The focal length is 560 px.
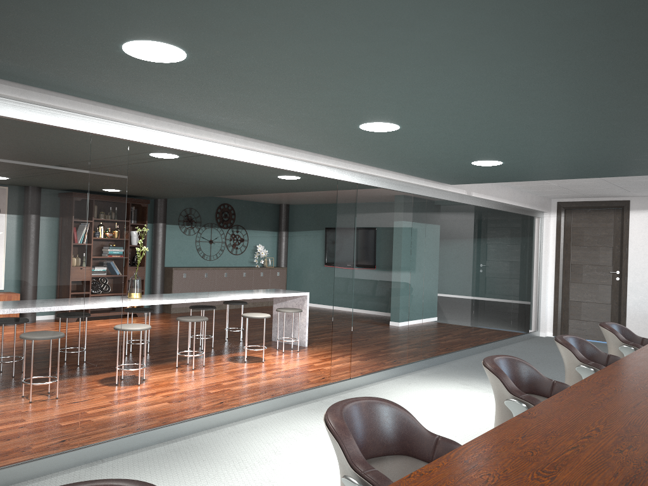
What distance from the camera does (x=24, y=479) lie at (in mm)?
2930

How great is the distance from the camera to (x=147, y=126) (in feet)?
11.1

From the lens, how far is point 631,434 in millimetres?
1824

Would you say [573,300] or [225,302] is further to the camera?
[573,300]

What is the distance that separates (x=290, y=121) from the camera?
340 centimetres

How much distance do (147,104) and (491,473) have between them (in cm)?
255

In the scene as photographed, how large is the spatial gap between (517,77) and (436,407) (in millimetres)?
3032

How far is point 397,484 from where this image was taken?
1.37m

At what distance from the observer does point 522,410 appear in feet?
8.15

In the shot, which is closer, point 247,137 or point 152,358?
point 247,137

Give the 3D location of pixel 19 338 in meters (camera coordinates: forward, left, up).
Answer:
(2.92, 1.58, -0.50)

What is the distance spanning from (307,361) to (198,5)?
4947mm

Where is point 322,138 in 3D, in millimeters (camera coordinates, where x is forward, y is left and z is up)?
(3874, 11, 723)

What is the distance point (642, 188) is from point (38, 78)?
23.5 feet

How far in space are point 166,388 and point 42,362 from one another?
2004 millimetres

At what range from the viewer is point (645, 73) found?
89.9 inches

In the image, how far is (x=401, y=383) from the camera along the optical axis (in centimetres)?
542

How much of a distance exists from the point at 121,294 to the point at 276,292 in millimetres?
3673

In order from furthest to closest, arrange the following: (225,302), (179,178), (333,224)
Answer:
(333,224)
(225,302)
(179,178)

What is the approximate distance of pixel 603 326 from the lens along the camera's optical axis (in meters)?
4.37

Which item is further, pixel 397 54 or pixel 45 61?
pixel 45 61

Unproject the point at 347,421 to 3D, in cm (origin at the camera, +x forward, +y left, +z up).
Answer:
(181, -7, -58)

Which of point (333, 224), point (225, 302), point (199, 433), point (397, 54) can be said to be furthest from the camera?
point (333, 224)
